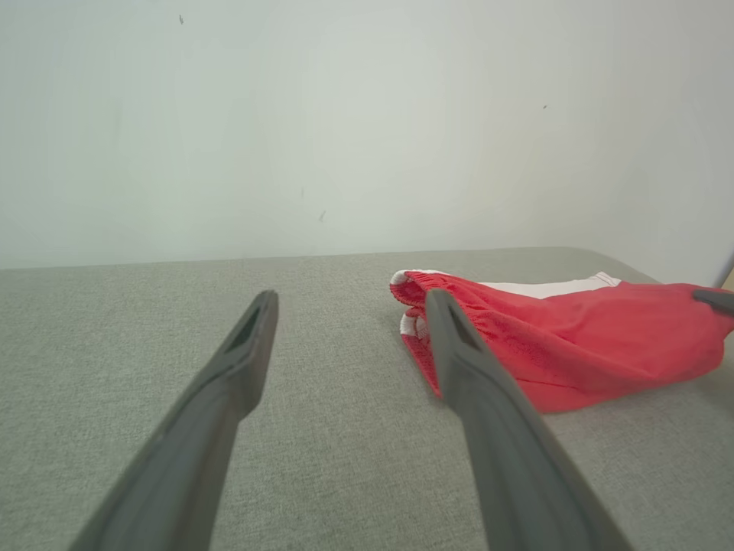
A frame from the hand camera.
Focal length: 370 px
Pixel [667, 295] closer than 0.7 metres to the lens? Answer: yes
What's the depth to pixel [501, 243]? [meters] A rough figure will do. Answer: 0.76 metres
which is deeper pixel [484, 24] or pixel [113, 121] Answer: pixel [484, 24]
